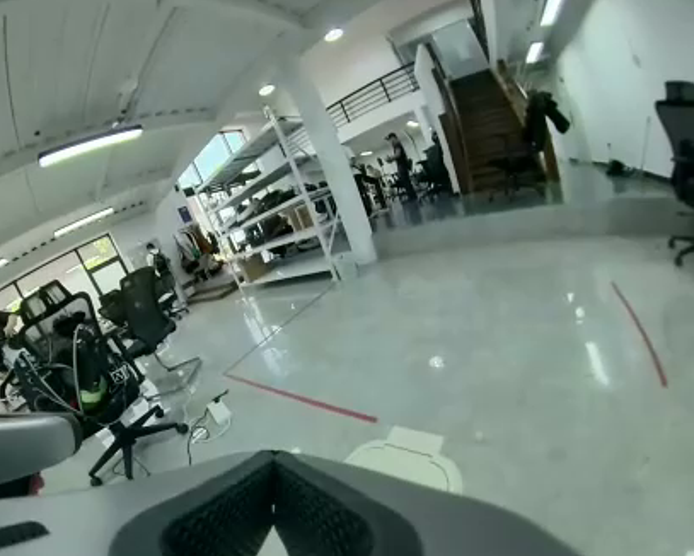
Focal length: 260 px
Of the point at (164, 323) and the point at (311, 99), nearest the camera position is the point at (164, 323).
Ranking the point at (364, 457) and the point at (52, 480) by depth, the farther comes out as the point at (52, 480).
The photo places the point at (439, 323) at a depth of 1.55 m.
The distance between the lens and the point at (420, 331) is 1.52 m.
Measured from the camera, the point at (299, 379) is 1.36 m away.
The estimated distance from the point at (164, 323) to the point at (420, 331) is 1.89 m.
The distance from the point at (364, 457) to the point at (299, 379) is 1.03 m.
